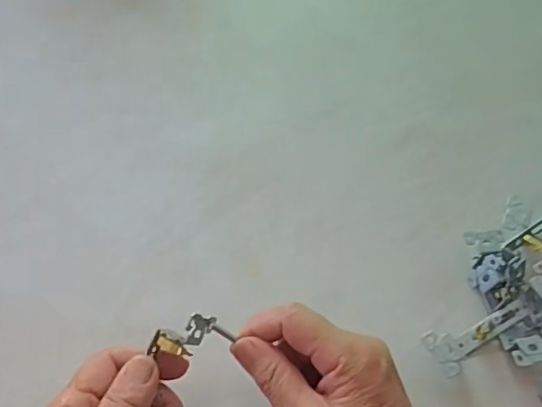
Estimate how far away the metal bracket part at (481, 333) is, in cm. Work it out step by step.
Edge pixels: (436, 359), (520, 299)
Actual span ≈ 7.2 cm
Span in pixels = √((520 - 436)² + (359 - 299)²) = 103 px
Focal length ≈ 570 px
Distance = focal length × actual span / span in pixels = 570 × 7.2 / 103 = 39.8 cm
